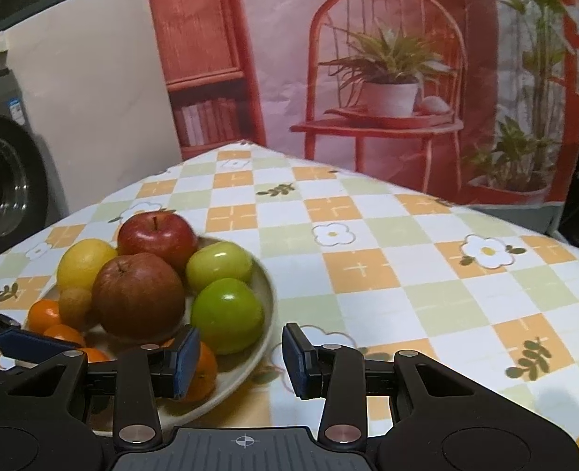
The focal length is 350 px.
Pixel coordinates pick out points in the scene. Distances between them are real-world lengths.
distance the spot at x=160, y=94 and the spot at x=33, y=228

623 mm

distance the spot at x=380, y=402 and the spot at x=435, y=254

164 mm

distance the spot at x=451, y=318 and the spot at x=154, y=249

225 mm

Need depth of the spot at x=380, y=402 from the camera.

184 mm

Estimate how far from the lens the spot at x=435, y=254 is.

303 mm

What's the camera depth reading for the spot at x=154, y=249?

241 mm

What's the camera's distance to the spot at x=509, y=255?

292 mm

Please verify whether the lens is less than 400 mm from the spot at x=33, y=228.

No

